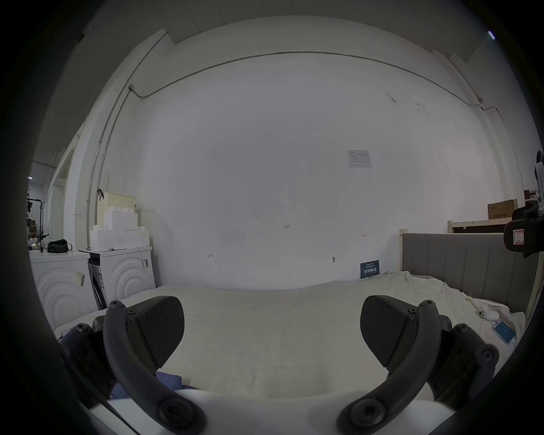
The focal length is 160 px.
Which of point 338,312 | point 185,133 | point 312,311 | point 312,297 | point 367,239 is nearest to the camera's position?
point 338,312

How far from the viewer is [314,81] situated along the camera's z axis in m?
1.26

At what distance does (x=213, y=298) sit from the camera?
3.053ft

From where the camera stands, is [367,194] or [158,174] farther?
[158,174]

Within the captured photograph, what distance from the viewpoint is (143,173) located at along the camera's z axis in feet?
4.58

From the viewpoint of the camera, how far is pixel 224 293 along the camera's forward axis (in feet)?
3.39

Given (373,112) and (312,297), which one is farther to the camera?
(373,112)

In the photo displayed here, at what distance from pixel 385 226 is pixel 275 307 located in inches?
41.72

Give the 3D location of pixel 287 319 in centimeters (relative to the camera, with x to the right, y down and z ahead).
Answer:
(7.0, 47.7, 65.6)

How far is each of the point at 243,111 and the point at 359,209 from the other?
1.37m

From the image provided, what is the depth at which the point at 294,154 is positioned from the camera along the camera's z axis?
48.40 inches

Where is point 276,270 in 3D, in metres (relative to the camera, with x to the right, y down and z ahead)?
(0.033, 0.399, 1.176)

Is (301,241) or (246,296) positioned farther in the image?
(301,241)

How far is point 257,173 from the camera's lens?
1249mm

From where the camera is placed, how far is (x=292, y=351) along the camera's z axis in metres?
0.43

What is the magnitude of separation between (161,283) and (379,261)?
6.626ft

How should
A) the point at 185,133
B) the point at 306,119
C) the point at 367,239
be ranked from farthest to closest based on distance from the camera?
the point at 185,133
the point at 306,119
the point at 367,239

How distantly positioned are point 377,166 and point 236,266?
57.27 inches

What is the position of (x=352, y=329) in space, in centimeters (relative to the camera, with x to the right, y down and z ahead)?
(31.9, 44.9, 49.0)

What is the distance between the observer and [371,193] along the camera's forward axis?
45.16 inches

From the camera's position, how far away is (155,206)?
1341 mm

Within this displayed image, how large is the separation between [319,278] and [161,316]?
1226 mm

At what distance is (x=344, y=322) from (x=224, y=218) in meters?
1.08
